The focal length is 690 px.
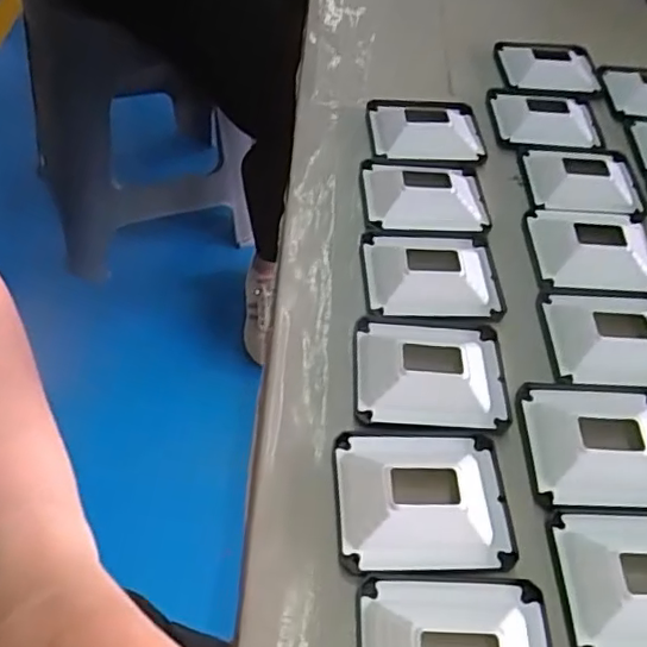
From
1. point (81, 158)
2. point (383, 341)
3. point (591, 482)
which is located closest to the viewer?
point (591, 482)

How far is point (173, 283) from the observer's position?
144.0 cm

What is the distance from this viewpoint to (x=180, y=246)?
1447 mm

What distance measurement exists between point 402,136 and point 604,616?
1.081ft

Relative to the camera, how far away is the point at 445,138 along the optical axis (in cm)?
48.7

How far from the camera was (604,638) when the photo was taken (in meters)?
0.287

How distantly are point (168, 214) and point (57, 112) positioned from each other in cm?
27.8

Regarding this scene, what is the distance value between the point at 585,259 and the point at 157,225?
45.39 inches

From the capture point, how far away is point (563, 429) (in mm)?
343

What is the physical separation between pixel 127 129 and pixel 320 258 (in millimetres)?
1501

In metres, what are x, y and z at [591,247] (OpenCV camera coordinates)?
(0.164, -0.046, 0.421)

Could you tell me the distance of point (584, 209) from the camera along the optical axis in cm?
46.0

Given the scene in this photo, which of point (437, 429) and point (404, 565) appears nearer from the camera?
point (404, 565)

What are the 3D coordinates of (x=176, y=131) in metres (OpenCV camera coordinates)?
(-0.364, -0.476, 1.703)

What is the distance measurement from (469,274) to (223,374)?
37.98 inches

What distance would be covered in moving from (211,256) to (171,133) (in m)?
0.462

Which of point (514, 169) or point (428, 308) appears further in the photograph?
point (514, 169)

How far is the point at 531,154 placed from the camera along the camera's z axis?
0.503m

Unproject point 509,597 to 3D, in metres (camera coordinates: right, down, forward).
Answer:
(0.081, 0.119, 0.297)

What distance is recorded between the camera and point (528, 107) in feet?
1.751

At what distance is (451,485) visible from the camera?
1.032 feet

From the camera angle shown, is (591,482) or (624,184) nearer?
(591,482)

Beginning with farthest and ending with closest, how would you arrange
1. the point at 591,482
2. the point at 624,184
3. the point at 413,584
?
the point at 624,184
the point at 591,482
the point at 413,584
